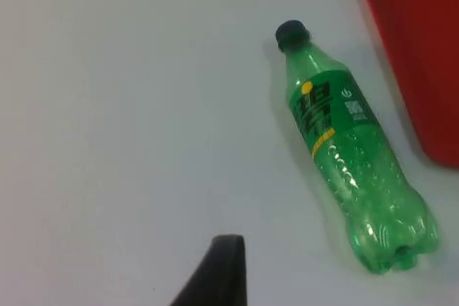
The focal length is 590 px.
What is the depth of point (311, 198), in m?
0.478
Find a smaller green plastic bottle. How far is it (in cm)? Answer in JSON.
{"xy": [351, 152], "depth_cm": 44.6}
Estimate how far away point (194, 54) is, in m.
0.571
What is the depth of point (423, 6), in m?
0.619
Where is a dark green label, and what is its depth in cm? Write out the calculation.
Location: (328, 114)
Edges: (297, 125), (361, 92)
Span in pixels = √((361 − 297)² + (125 − 92)²) = 72 px
Real span ≈ 5.8 cm
Depth = focal length × real span ÷ span in pixels = 590 × 5.8 ÷ 72 = 47.5 cm
